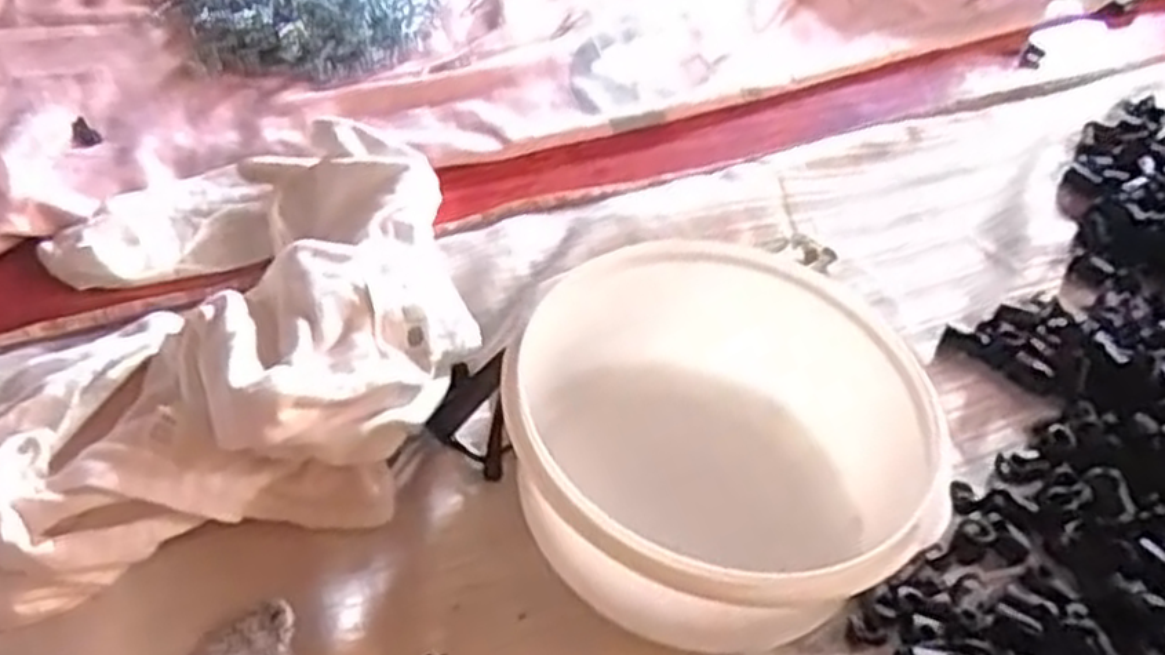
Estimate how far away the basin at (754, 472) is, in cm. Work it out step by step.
Edges: (511, 447), (951, 447)
True span: about 17.7 cm
Span in pixels = 951 - 511 = 440 px
Focal length: about 1020 px
Depth = focal length * true span / span in pixels = 1020 * 17.7 / 440 = 41.0 cm
